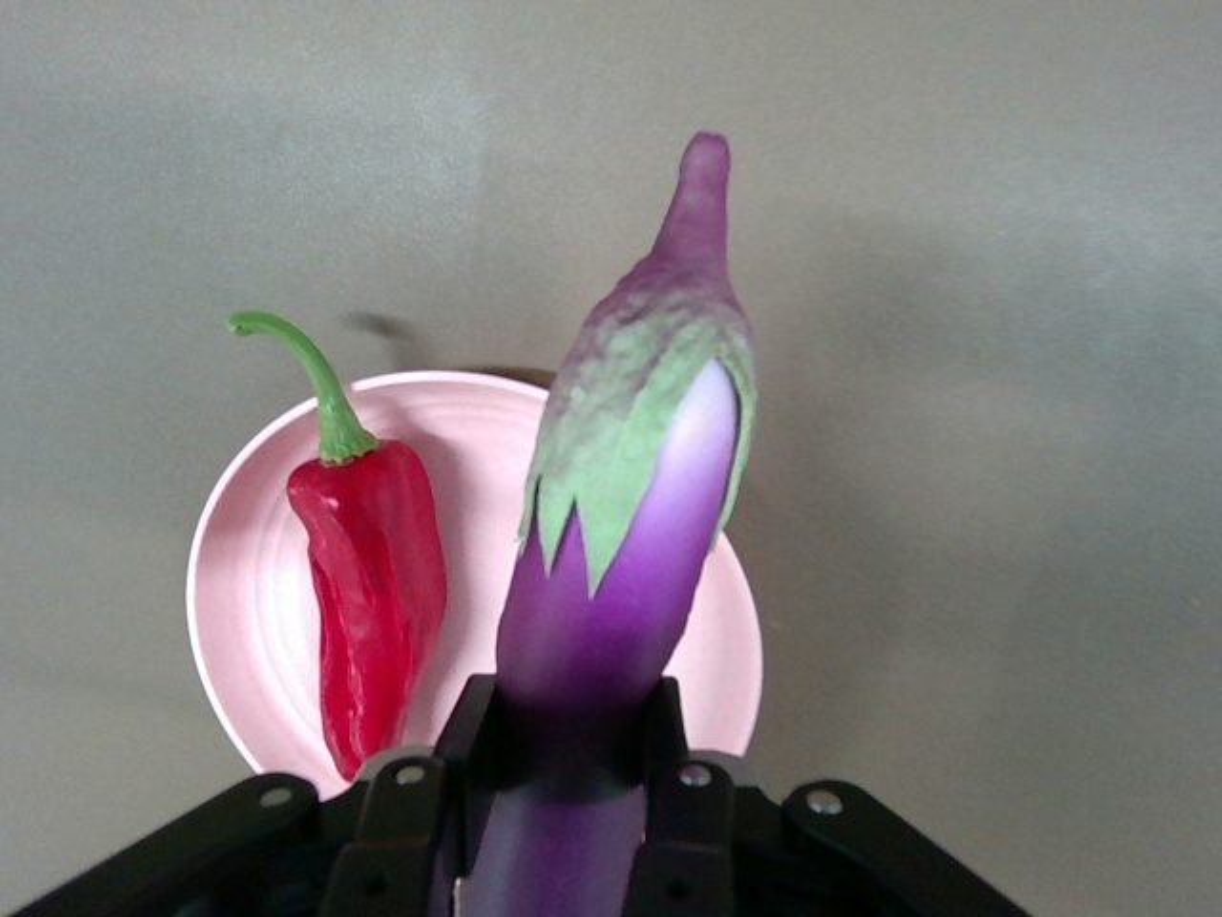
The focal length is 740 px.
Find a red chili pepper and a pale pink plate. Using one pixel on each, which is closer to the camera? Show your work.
Red chili pepper: at (373, 583), depth: about 23.4 cm
Pale pink plate: at (247, 575), depth: about 26.8 cm
Depths: 23.4 < 26.8
Closer to the camera: red chili pepper
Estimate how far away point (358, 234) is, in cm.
23.9
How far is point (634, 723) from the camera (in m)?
0.137
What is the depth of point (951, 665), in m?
0.261
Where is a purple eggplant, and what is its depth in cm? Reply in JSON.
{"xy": [631, 554], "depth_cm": 11.7}
